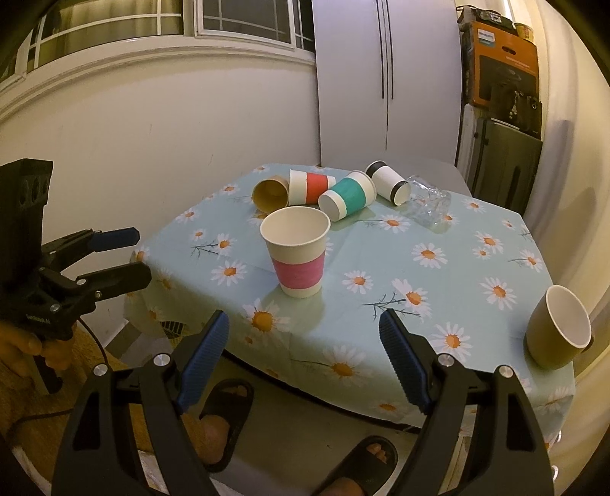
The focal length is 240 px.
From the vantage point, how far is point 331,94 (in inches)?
53.87

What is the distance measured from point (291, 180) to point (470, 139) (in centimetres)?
128.3

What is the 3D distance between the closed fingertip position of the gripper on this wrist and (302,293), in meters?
0.146

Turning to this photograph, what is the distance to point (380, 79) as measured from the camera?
116.2cm

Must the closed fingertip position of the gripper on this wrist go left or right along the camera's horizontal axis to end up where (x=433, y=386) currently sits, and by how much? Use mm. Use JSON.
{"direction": "right", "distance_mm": 45}

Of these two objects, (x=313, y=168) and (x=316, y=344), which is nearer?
(x=316, y=344)

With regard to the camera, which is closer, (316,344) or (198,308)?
(316,344)

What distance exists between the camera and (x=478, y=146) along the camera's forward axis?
86.8cm

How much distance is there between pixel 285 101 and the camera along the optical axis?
1.172m

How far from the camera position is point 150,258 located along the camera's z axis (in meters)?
0.368

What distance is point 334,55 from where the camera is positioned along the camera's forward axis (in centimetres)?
116.6

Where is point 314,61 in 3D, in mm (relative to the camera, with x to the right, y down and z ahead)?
(86, -1365, 1252)

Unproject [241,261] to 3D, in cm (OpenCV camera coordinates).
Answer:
(-9.1, 1.2, 34.4)

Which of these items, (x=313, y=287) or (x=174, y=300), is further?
(x=174, y=300)

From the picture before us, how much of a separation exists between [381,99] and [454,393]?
167.4cm

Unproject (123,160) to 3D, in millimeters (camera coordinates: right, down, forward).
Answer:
(-552, -286, 522)

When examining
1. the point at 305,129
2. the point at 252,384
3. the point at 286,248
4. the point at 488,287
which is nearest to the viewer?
the point at 286,248

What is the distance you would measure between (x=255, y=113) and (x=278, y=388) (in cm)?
116.2

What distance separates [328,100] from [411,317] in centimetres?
164.9

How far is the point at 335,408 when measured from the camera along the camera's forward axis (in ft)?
1.655

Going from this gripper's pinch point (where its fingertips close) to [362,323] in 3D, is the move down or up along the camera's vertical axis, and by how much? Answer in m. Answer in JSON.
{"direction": "down", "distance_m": 0.041}

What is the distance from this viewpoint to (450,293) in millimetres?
261

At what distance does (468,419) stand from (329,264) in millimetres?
288

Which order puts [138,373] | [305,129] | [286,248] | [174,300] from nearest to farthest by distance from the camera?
[138,373] < [286,248] < [174,300] < [305,129]

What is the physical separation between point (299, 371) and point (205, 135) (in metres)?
0.893

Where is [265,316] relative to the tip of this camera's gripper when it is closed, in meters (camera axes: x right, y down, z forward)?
(-0.043, 0.037, 0.133)

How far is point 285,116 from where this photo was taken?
4.003 ft
